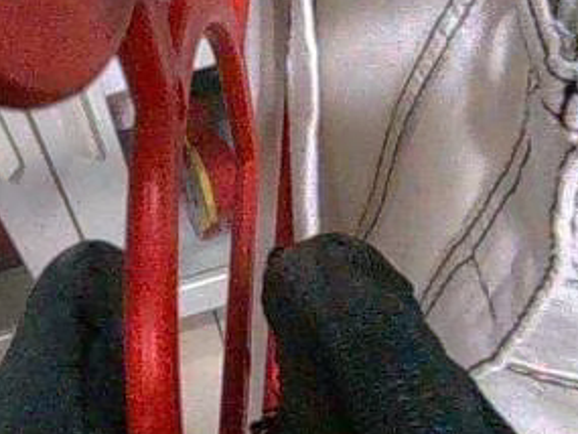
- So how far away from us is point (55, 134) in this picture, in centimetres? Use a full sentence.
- From where the picture was taken, point (55, 134) is about 65 centimetres away.
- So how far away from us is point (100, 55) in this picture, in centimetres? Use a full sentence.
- From where the picture was taken, point (100, 55) is about 6 centimetres away.
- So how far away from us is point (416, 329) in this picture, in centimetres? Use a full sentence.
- From where the picture was taken, point (416, 329) is about 8 centimetres away.
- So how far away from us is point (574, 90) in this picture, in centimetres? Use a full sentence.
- From where the picture was taken, point (574, 90) is about 14 centimetres away.
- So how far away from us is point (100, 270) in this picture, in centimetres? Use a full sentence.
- From where the picture was taken, point (100, 270) is about 8 centimetres away.
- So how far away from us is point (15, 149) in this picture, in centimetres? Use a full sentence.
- From where the picture was taken, point (15, 149) is about 65 centimetres away.
